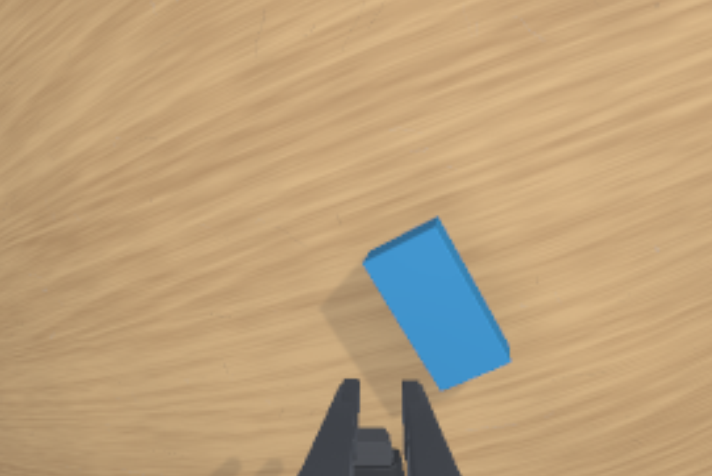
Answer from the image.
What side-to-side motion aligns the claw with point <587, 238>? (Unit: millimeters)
right 75 millimeters

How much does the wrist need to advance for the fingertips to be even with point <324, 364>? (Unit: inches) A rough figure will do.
about 2 inches

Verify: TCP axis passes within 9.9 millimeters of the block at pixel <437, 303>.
no

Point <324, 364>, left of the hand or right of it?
left

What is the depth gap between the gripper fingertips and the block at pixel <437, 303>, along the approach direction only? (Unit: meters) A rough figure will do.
about 0.03 meters

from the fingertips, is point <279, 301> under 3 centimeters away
no

